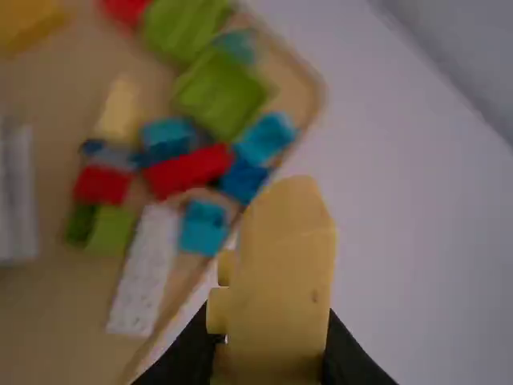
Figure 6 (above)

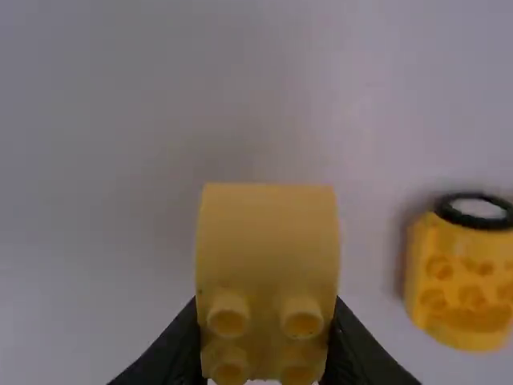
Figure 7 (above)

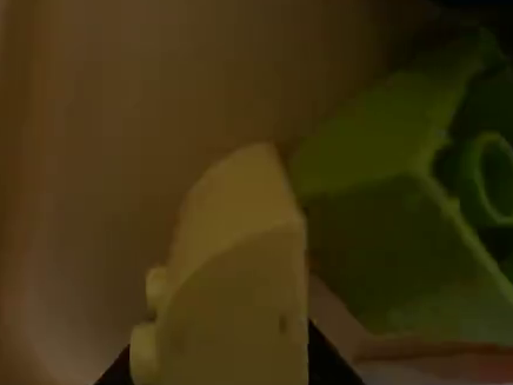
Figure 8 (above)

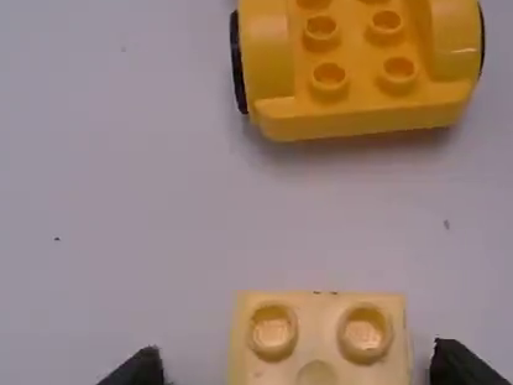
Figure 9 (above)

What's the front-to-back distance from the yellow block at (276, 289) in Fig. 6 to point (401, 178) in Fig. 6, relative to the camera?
approx. 29.7 centimetres
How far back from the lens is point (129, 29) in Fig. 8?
approx. 7.2 centimetres
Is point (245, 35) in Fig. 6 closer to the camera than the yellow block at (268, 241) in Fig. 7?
nope
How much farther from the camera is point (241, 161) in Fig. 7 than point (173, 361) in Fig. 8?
6.5 centimetres
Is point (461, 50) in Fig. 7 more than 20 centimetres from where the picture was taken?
nope
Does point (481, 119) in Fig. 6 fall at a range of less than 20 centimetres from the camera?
nope
